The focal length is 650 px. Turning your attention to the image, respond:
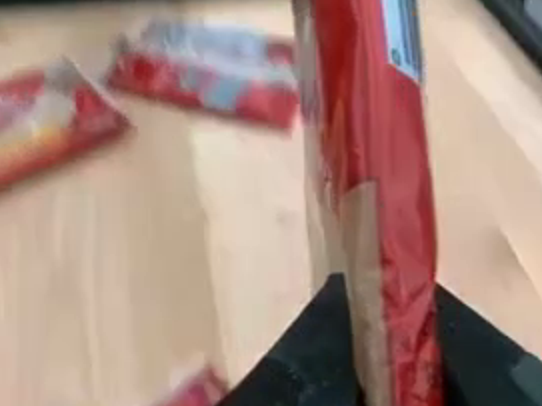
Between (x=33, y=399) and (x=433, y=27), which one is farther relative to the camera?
(x=433, y=27)

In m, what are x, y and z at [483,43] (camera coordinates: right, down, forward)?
(0.188, -0.142, 0.562)

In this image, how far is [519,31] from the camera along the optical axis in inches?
22.02

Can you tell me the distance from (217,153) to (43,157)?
0.115 metres

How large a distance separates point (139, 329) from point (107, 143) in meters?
0.161

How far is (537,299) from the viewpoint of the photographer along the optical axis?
365 mm

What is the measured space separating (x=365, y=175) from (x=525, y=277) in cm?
33.2

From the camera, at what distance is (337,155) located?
0.084 metres

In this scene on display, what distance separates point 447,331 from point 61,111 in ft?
1.416

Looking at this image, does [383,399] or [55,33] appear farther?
[55,33]

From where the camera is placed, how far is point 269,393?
6.6cm

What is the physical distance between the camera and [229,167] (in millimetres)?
445

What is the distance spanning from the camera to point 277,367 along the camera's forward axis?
2.83 inches

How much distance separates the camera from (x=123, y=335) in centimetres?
35.0

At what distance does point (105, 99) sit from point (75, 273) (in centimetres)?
15.9

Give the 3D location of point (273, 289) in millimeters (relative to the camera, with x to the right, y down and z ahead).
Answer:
(2, 49, 371)

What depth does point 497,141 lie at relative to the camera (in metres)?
0.466

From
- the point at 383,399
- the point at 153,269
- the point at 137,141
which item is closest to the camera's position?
the point at 383,399

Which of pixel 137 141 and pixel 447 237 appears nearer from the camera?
pixel 447 237

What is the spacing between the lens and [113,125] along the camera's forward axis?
461 mm

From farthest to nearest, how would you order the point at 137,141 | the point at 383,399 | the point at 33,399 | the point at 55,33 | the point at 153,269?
the point at 55,33
the point at 137,141
the point at 153,269
the point at 33,399
the point at 383,399

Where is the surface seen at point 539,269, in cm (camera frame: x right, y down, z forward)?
(16.0, 3.9, 38.1)

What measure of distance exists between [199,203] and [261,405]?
14.15 inches
